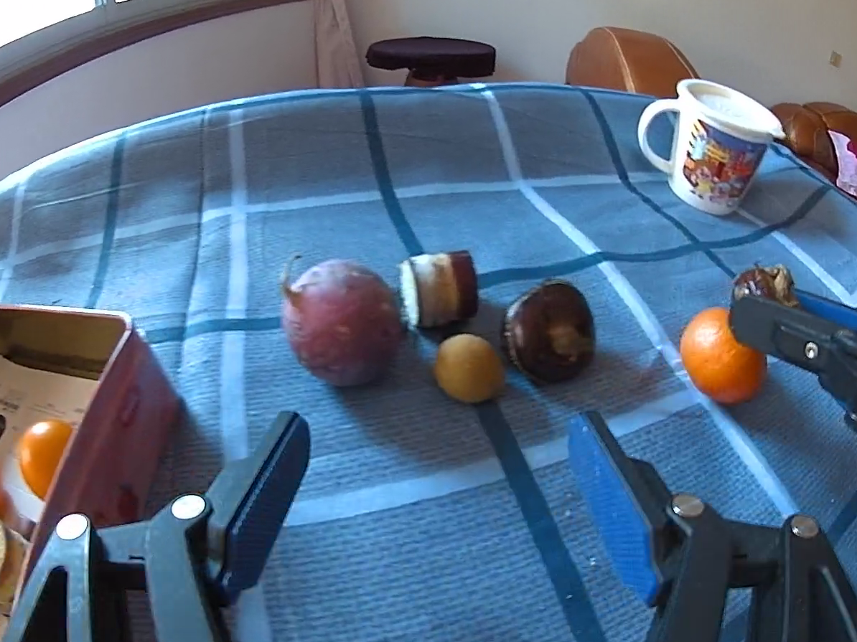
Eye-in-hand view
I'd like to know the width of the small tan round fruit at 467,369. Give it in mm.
28
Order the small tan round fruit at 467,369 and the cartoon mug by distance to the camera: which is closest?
small tan round fruit
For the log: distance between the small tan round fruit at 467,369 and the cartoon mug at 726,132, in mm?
283
